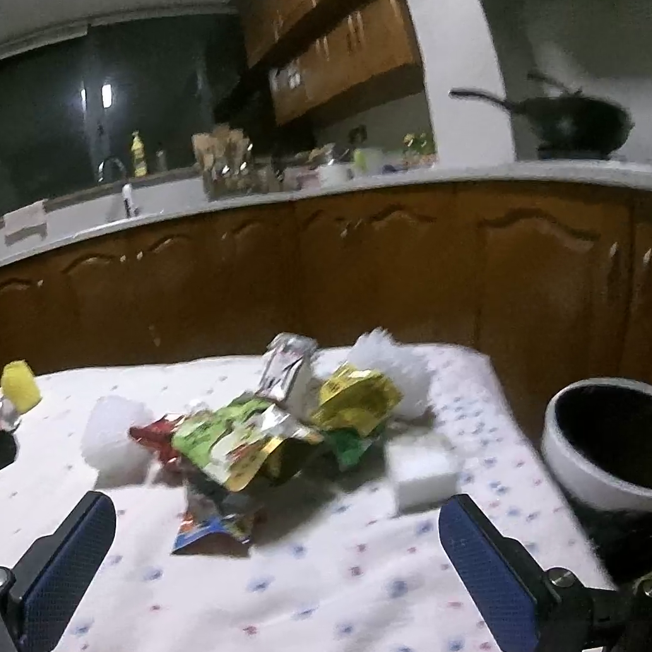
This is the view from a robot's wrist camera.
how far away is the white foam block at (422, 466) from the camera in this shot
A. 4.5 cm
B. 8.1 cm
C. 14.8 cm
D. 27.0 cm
D

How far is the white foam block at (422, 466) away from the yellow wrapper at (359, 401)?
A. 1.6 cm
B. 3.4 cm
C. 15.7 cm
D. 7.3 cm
D

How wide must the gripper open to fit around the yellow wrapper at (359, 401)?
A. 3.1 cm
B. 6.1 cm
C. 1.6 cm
B

